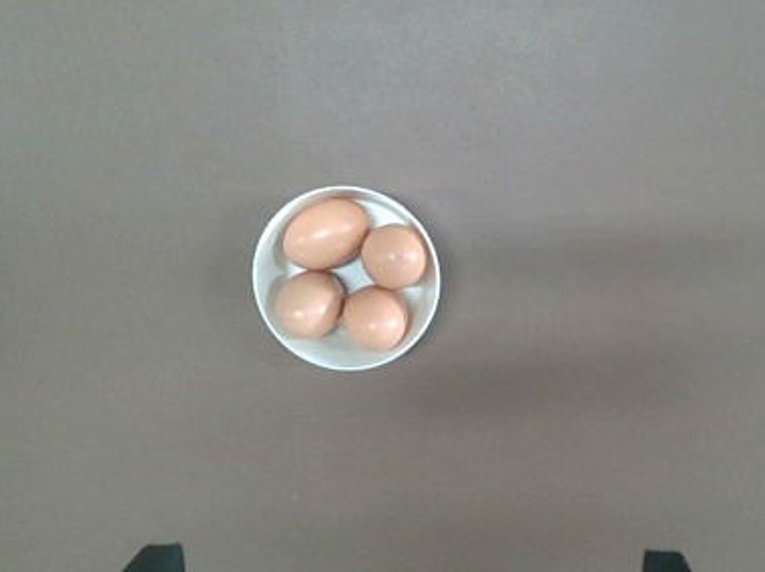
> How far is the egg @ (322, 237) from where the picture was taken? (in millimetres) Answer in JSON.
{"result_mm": 492}
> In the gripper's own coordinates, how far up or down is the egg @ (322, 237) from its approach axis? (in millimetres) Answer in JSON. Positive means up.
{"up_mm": 52}
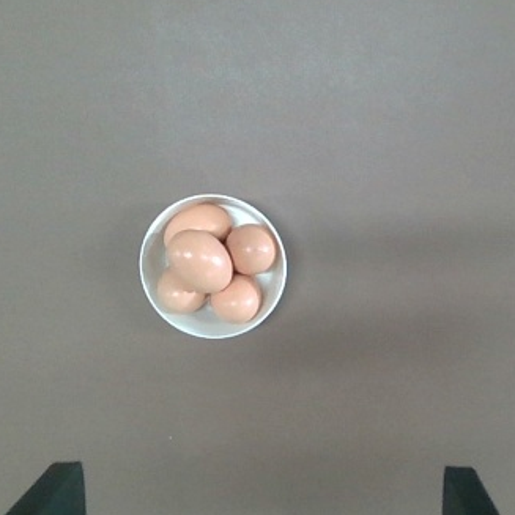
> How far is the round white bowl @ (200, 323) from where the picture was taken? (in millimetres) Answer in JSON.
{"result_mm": 507}
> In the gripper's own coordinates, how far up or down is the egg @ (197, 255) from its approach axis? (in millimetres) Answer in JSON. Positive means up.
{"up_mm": 26}
